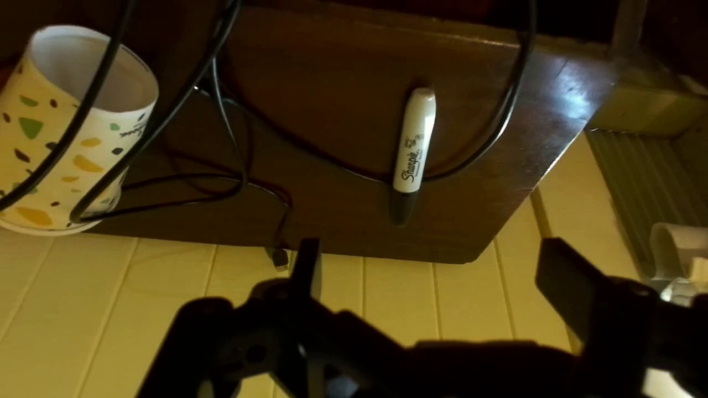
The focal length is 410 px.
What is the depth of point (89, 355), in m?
0.362
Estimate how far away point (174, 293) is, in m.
0.406
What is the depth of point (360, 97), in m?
0.267
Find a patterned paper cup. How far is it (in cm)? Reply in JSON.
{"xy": [100, 152], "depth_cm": 22.5}
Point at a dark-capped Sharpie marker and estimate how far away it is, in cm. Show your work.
Position in the image: (412, 144)
Edges: (396, 152), (426, 159)
Size in pixels = sqrt((426 - 396)^2 + (159 - 152)^2) = 31 px
True size: about 2.2 cm
Distance from the camera = focal length * true size / size in pixels = 410 * 2.2 / 31 = 29.1 cm
